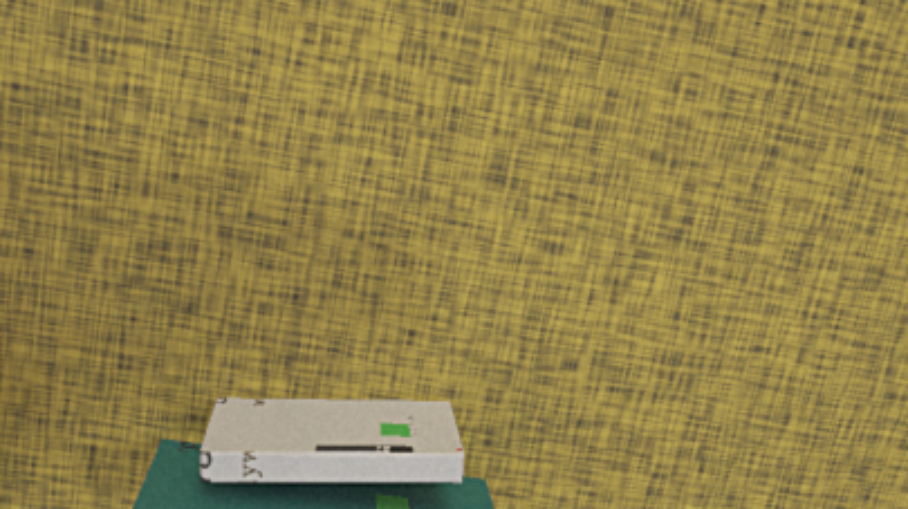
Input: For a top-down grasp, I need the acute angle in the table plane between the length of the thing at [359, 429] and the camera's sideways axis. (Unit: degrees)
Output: 3 deg
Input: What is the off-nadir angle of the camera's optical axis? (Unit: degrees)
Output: 15 deg
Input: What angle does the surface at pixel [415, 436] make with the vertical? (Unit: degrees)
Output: 0 deg
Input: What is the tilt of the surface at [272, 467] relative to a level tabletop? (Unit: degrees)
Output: 1 deg
